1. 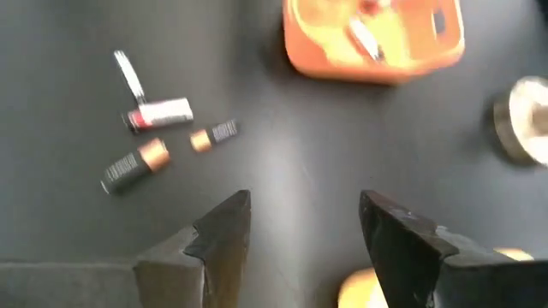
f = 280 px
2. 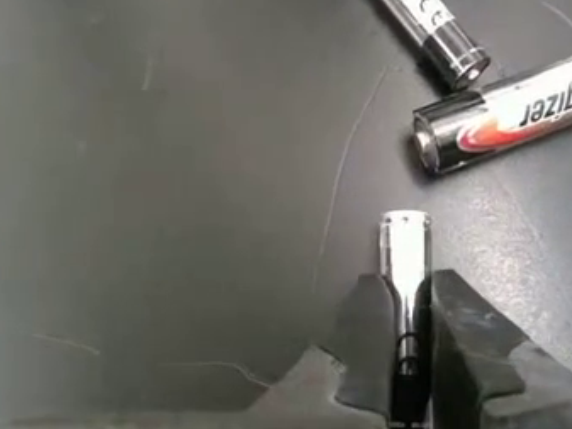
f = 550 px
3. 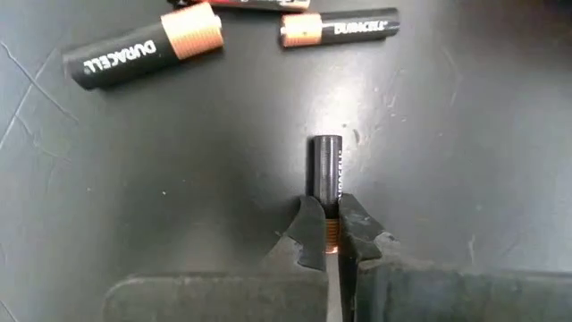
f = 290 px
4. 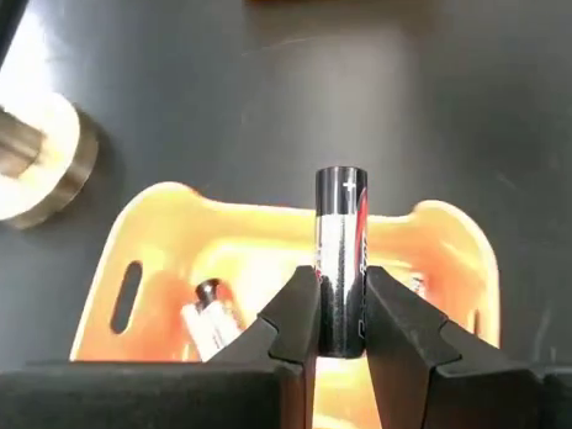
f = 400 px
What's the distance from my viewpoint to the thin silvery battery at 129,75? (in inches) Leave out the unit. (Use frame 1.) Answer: 8.7
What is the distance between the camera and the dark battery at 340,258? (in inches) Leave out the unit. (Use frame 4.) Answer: 3.9
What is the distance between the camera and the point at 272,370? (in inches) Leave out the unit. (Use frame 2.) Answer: 4.1
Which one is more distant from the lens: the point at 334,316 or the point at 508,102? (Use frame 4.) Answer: point at 508,102
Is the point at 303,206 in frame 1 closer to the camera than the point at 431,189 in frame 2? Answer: no
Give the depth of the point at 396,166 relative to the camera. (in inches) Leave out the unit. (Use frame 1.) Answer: 10.6
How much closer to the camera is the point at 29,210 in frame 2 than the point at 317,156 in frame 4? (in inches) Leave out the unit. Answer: 4.9
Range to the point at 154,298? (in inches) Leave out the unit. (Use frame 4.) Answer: 8.1
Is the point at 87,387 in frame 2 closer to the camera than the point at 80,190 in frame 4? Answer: yes
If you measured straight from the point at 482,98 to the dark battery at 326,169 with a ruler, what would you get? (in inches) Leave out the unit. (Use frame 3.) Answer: 3.0
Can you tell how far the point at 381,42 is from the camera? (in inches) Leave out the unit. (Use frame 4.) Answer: 10.1
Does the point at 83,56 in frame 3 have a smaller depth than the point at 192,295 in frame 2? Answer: yes
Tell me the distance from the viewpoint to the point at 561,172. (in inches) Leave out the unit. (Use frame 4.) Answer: 7.5
